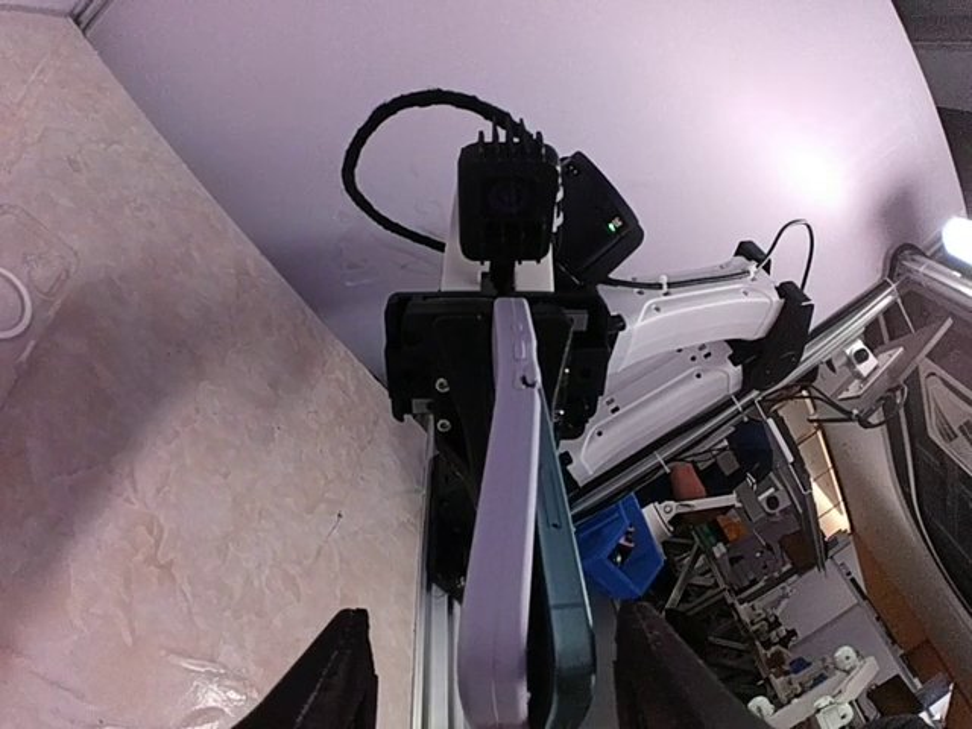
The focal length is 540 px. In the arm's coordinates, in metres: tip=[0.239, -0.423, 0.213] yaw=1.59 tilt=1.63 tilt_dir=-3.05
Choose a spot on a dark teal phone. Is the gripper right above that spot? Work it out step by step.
Dark teal phone: at (570, 609)
Spot straight below the gripper: (494, 631)
Error right in the picture ≈ 0.000 m
Error up in the picture ≈ -0.005 m (as if seen from straight overhead; perspective puts the point's pixel above the landing spot)
Picture right, in the arm's axes = (cos(yaw), sin(yaw)) = (cos(1.59), sin(1.59)) = (-0.019, 1.000)
Picture up, in the arm's axes = (-sin(yaw), cos(yaw)) = (-1.000, -0.019)
Move = error right · picture right + error up · picture up = 0.000 · (-0.019, 1.000) + (-0.005) · (-1.000, -0.019) = (0.005, 0.000) m
Goal = tip + move = (0.239, -0.423) + (0.005, 0.000) = (0.244, -0.423) m
Length of the move = √(0.005² + 0.000²) = 0.005 m
Lined up (within 0.02 m)? 0.005 < 0.02, so yes
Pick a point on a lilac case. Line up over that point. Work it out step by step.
Lilac case: at (504, 518)
Spot straight below the gripper: (494, 631)
Error right in the picture ≈ -0.013 m
Error up in the picture ≈ 0.013 m
Picture right, in the arm's axes = (cos(yaw), sin(yaw)) = (cos(1.59), sin(1.59)) = (-0.019, 1.000)
Picture up, in the arm's axes = (-sin(yaw), cos(yaw)) = (-1.000, -0.019)
Move = error right · picture right + error up · picture up = -0.013 · (-0.019, 1.000) + 0.013 · (-1.000, -0.019) = (-0.013, -0.013) m
Goal = tip + move = (0.239, -0.423) + (-0.013, -0.013) = (0.226, -0.436) m
Length of the move = √((-0.013)² + (-0.013)²) = 0.018 m
Lined up before moving (within 0.02 m)? 0.018 < 0.02, so yes
